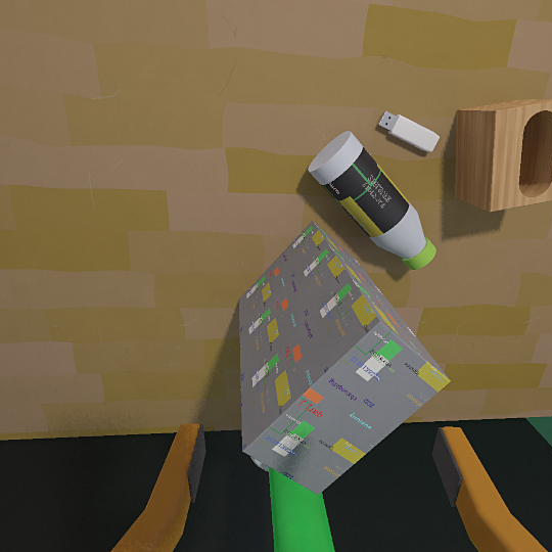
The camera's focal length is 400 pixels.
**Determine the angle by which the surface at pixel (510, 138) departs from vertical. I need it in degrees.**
90°

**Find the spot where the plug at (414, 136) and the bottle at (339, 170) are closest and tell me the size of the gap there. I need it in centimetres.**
2.6 cm

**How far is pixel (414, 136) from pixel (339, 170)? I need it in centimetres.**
8.3 cm

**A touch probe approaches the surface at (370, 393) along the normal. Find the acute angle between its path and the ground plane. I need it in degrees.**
90°

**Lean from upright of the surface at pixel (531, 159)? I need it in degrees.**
0°

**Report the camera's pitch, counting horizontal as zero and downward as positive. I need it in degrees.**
67°

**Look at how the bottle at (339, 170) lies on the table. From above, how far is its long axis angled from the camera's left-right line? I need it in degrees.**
46°

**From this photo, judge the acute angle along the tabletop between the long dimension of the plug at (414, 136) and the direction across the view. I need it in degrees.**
23°

